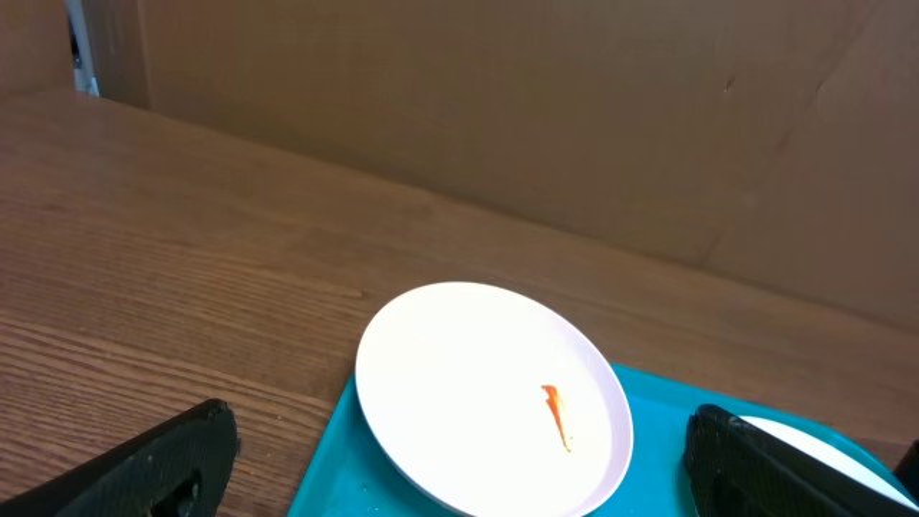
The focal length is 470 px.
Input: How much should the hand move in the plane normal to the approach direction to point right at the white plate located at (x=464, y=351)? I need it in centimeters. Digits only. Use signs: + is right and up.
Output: (0.2, -14.3)
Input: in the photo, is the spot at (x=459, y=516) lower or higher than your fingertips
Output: lower
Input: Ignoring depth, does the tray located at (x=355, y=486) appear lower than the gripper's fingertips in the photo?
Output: yes
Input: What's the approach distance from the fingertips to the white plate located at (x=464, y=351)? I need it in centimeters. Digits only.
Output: 21.3
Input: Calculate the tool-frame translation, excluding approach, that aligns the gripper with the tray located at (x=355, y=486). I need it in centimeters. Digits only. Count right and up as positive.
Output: (-5.6, -14.3)
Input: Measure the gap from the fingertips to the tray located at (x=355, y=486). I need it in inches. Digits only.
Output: 7.2
